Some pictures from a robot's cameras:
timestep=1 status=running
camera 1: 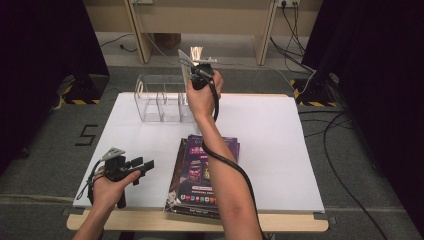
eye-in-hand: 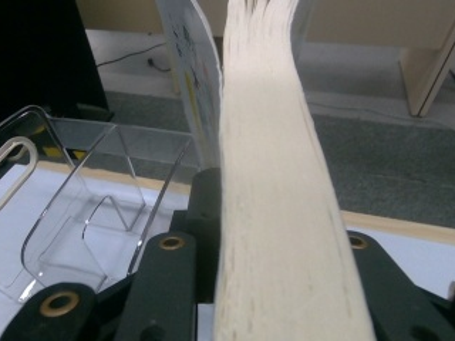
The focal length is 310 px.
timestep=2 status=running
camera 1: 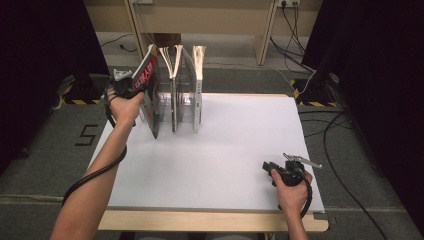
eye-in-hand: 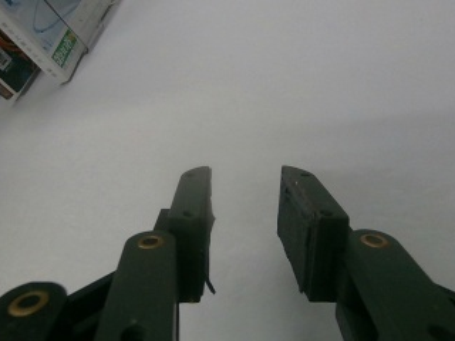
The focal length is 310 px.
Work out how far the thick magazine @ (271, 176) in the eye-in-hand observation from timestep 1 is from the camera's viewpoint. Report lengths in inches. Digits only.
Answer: 3.0
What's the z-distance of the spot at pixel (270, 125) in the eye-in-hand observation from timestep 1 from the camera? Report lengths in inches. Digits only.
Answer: 3.4
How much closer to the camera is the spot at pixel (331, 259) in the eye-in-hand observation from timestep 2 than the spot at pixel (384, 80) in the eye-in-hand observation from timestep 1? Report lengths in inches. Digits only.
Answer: 66.1
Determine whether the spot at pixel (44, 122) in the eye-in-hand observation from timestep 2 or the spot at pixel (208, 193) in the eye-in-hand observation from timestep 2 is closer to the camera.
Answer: spot at pixel (208, 193) in the eye-in-hand observation from timestep 2
